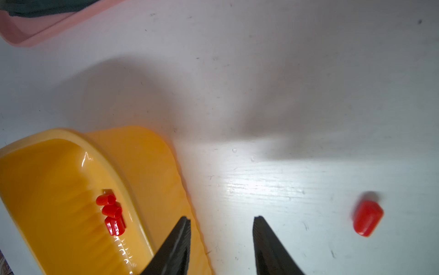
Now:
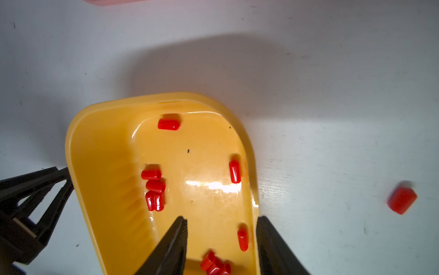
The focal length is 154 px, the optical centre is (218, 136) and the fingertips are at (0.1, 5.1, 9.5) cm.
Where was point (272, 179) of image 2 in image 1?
[215, 198]
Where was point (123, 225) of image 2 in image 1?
[85, 253]
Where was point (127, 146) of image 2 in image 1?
[79, 174]
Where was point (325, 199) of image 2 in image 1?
[277, 218]
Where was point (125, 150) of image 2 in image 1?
[78, 178]
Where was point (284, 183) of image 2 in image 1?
[229, 201]
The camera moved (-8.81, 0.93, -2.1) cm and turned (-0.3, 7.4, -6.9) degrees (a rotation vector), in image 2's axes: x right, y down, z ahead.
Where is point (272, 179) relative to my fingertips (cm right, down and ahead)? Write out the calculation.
Same point in image 1: (215, 198)
Lens distortion: small
Without the rotation = (215, 198) rotated by (0.3, -7.4, 6.9) degrees = (187, 196)
Parallax in x = 187 - 272 = -85 px
Pixels from centre = 187 - 218 = -31 px
Depth = (focal length * move right - pixels from centre * move ahead) / parallax = (154 * (-8.81) - (-31) * (-2.1)) / (-85) = (-1356.74 - 65.1) / (-85) = -1421.84 / (-85) = 16.7 cm
Right of the camera ~ 5.8 cm
Down from the camera ~ 4.4 cm
Offset = (right, down, depth) - fingertips = (5.8, 4.4, 16.7) - (0.1, 5.1, 9.5) = (5.7, -0.7, 7.2) cm
Between the fingers? no
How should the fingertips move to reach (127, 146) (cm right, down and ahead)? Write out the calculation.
Same point in image 1: (79, 174)
Lens distortion: small
Without the rotation = (79, 174) rotated by (0.3, -7.4, 6.9) degrees = (34, 158)
Parallax in x = 34 - 127 = -93 px
Pixels from centre = 34 - 218 = -184 px
Depth = (focal length * move right - pixels from centre * move ahead) / parallax = (154 * (-8.81) - (-184) * (-2.1)) / (-93) = (-1356.74 - 386.4) / (-93) = -1743.14 / (-93) = 18.7 cm
Right of the camera = (x - centre x) * depth / focal length = (127 - 218) * 18.7 / 154 = -11.1 cm
Down from the camera = (y - centre y) * depth / focal length = (146 - 136) * 18.7 / 154 = 1.2 cm
Offset = (right, down, depth) - fingertips = (-11.1, 1.2, 18.7) - (0.1, 5.1, 9.5) = (-11.2, -3.9, 9.2) cm
Between the fingers? no
